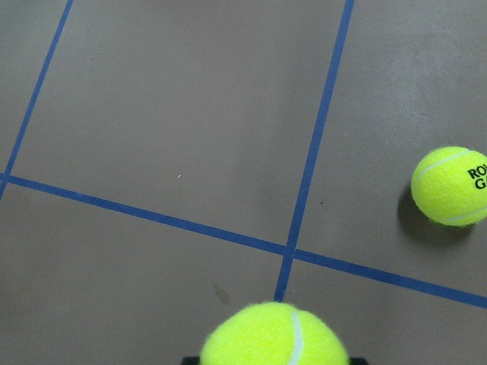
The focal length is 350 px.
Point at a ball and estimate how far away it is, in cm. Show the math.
Position in the image: (268, 334)
Opposite edges: (212, 333), (333, 333)
Size in the image = 333 − 212 = 121 px
Actual size ≈ 5.3 cm
Distance from the camera = focal length × actual size ÷ size in the image = 350 × 5.3 ÷ 121 = 15.3 cm
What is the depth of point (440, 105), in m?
0.360
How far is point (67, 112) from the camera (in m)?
0.475
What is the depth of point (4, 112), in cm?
50.3
